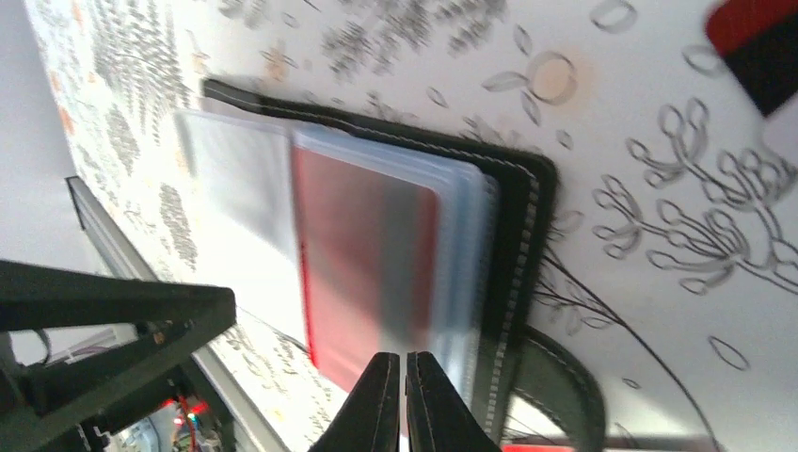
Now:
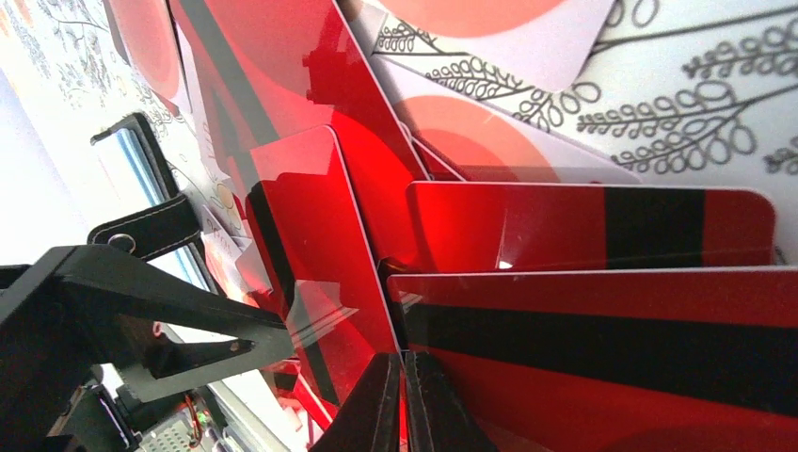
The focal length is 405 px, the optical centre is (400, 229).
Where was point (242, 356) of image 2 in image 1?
out of view
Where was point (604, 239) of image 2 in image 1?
moved
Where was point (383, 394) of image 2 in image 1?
on the gripper
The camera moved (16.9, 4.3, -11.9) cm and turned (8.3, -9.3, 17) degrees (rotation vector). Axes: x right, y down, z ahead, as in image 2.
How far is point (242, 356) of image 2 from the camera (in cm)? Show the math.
Same point in image 1: out of view, so can't triangulate
Estimated depth ≈ 15.1 cm
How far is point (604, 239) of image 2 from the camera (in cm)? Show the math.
Same point in image 1: it moved, so can't triangulate
Estimated depth ≈ 5.6 cm
